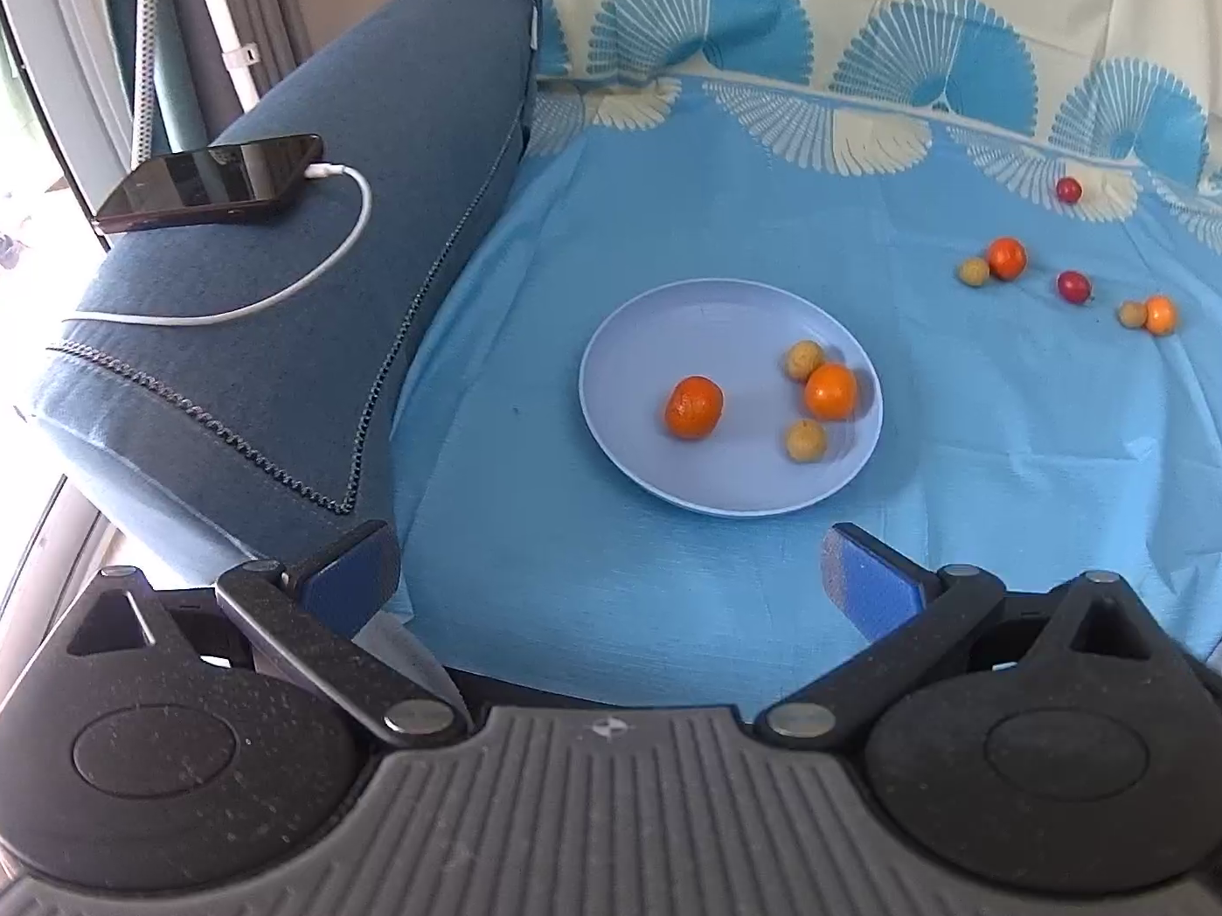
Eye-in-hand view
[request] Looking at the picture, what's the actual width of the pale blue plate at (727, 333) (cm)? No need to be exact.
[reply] 20 cm
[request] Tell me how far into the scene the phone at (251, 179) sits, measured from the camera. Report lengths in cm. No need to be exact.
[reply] 33 cm
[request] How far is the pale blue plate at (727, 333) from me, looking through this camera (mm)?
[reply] 458 mm
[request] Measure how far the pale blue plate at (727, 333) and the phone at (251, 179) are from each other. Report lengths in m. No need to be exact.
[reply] 0.33 m
